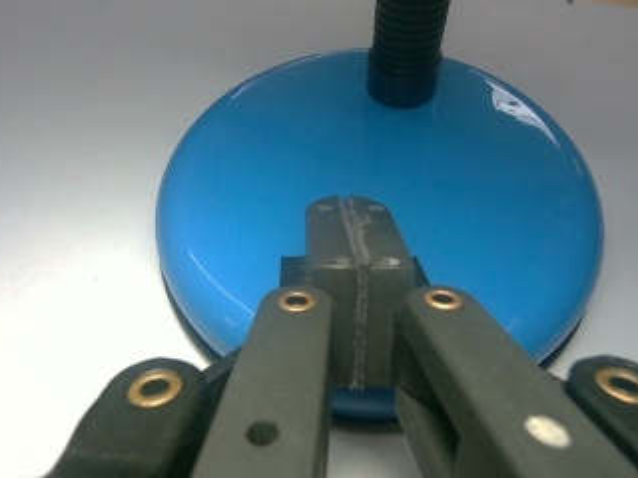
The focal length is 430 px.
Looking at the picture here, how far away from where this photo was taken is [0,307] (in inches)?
5.39

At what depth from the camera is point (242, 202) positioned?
0.129 metres

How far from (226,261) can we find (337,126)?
6.1cm

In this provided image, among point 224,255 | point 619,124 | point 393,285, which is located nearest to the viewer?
point 393,285

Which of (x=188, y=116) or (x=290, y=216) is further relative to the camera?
(x=188, y=116)

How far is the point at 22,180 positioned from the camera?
6.62 inches

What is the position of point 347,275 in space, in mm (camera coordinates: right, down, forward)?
(5, 7, 81)

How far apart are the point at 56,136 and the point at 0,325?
0.087 meters

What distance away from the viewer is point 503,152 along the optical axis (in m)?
0.139

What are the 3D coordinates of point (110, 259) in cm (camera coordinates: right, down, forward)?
(-7.1, 0.7, 14.6)

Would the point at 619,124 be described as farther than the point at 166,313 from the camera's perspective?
Yes

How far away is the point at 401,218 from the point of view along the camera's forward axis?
125 millimetres

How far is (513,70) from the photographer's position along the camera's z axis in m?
0.202

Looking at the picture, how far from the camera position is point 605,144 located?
0.572 ft

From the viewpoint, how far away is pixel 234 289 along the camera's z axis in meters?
0.114

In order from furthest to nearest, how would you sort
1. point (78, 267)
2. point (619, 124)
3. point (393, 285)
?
1. point (619, 124)
2. point (78, 267)
3. point (393, 285)

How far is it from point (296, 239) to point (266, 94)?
6.4 cm

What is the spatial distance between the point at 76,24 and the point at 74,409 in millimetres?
209

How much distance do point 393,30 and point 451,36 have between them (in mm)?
103

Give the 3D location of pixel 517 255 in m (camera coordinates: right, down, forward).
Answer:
(0.054, 0.005, 0.118)

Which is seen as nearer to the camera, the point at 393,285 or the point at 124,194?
the point at 393,285

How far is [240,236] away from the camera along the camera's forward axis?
0.401 ft

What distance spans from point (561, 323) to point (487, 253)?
25 millimetres
